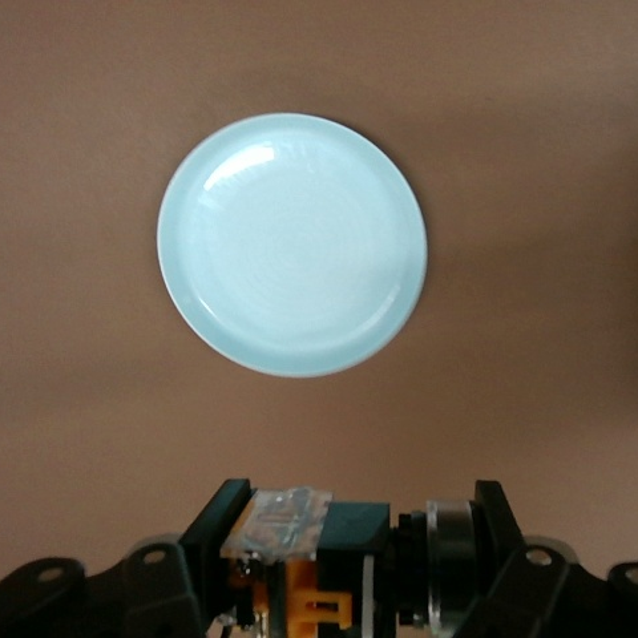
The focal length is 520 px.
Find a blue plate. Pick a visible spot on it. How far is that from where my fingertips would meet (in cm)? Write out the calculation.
Where the fingertips would meet: at (361, 519), depth ≈ 16.4 cm
Blue plate: at (293, 246), depth ≈ 37.3 cm
Ahead = object depth - fingertip depth = 37.3 - 16.4 = 20.9 cm
Right of the fingertips ≈ -6.3 cm
Down from the fingertips ≈ -11.9 cm
Total distance = √(ahead² + right² + down²) = √(20.9² + (-6.3)² + (-11.9)²) = 24.9 cm
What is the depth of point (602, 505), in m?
0.484
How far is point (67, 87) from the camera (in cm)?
33.1
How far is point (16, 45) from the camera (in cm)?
32.2
